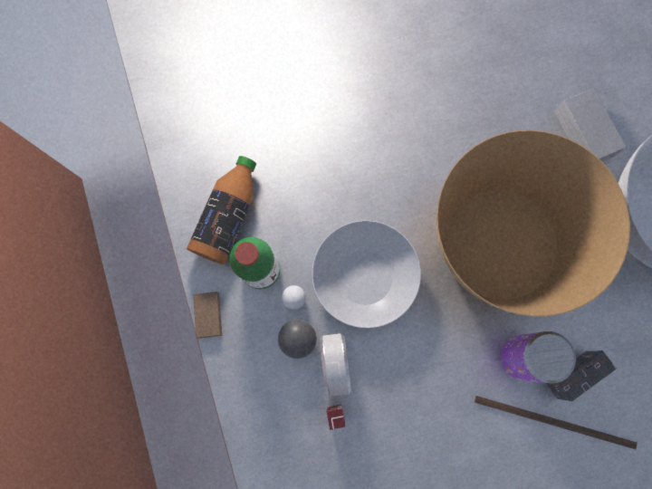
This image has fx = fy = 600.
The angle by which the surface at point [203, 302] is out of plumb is 90 deg.
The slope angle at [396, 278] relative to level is 29 deg.
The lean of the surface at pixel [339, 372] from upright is 75 deg.
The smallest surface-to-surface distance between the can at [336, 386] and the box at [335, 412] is 1.5 centimeters.
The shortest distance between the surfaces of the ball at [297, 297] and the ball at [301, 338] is 1.7 centimeters.
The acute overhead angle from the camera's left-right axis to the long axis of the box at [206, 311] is 84 deg.
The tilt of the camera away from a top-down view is 11 deg.
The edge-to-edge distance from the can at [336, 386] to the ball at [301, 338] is 0.6 centimeters.
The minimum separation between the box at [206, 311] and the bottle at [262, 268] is 4.2 centimeters.
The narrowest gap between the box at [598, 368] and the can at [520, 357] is 1.2 centimeters.
